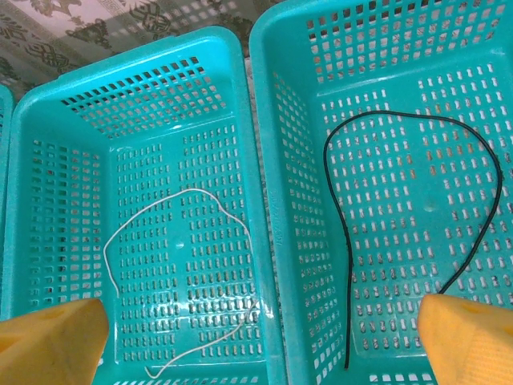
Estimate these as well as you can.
- How far is the wallpaper from the closed-fingertip point along each camera axis (x right, y down, z forward)? Report x, y, z in millimeters, measured from the fingertips.
= (-232, -206, 250)
